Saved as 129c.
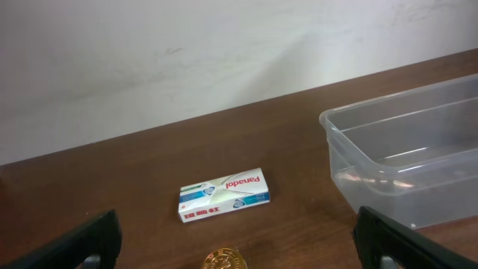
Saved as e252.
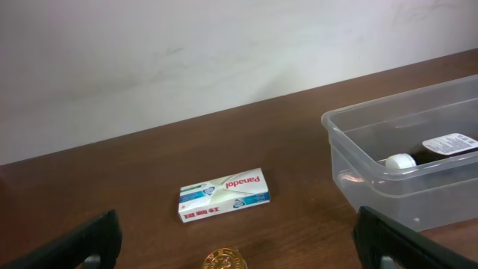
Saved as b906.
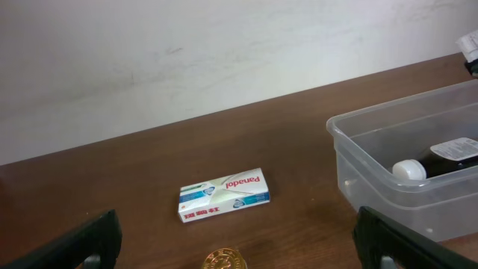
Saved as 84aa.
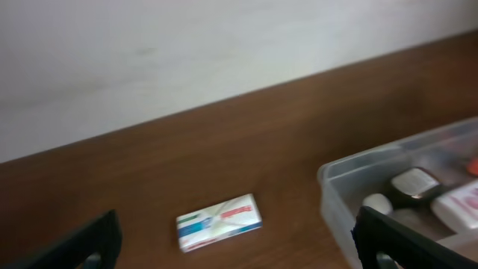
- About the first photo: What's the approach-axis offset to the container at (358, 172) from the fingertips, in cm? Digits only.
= 13.3
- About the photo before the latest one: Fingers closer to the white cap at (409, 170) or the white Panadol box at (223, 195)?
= white Panadol box
